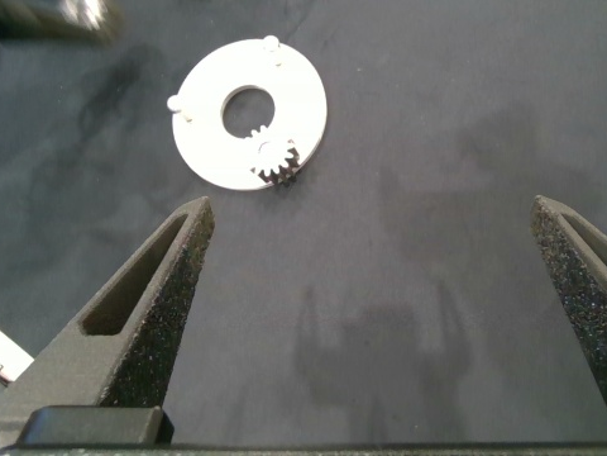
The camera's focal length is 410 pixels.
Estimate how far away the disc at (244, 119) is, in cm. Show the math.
Actual size ≈ 13.8 cm
Opposite edges: (194, 171), (306, 58)
Size in the image = √((306 - 194)² + (171 - 58)²) = 159 px
Distance from the camera = focal length · actual size / size in the image = 410 · 13.8 / 159 = 35.6 cm
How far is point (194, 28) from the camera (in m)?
0.389
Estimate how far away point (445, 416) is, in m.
0.302
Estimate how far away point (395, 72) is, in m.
0.353
